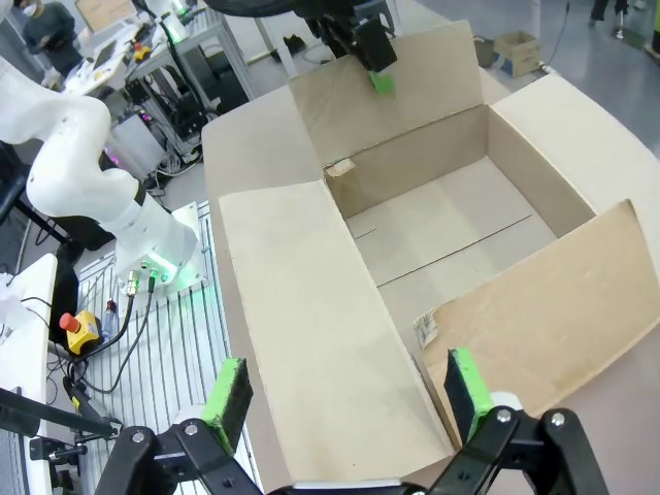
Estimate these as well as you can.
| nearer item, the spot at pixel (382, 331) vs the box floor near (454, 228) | spot at pixel (382, 331) |
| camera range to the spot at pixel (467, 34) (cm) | 37.9 |
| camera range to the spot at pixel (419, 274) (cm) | 46.4 |
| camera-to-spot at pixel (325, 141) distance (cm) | 44.0 |
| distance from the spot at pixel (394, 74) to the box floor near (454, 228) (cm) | 21.3 |
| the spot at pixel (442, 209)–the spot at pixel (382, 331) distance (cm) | 24.1 |
